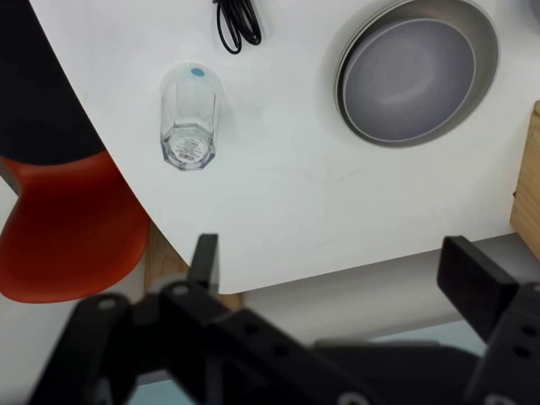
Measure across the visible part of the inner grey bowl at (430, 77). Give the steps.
Physical size ≈ 21.4 cm
Edges: (337, 73), (495, 73)
Size in the image = 495 - 337 = 158 px
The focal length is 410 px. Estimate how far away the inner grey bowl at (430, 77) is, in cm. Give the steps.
Depth = focal length * physical size / size in the image = 410 * 21.4 / 158 = 55.5 cm
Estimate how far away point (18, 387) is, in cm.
102.2
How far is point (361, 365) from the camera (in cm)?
8.9
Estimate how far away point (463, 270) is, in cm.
14.3
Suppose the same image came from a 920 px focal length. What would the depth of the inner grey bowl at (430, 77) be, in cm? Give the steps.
Depth = focal length * physical size / size in the image = 920 * 21.4 / 158 = 124.6 cm
